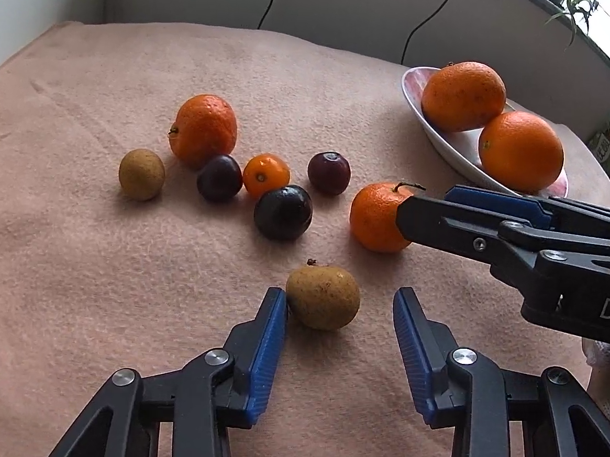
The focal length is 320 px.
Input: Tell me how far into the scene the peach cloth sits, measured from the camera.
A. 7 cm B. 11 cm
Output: B
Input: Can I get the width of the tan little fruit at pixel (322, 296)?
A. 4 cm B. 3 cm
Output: B
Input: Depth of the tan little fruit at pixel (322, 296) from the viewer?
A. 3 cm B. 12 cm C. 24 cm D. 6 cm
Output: B
